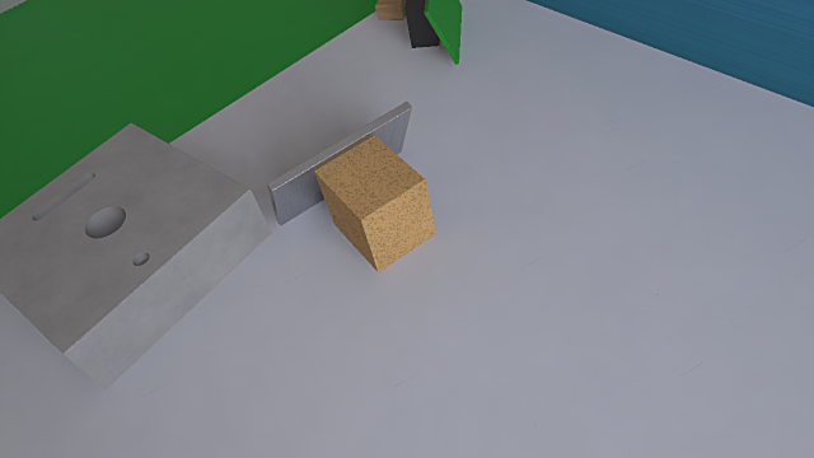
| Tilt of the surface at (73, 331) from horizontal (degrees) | 0 |
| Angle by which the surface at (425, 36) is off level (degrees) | 90 |
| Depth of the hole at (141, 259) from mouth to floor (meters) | 0.01 |
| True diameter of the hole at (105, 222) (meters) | 0.04 |
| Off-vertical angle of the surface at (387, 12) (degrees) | 2 |
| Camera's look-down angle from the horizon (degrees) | 49 |
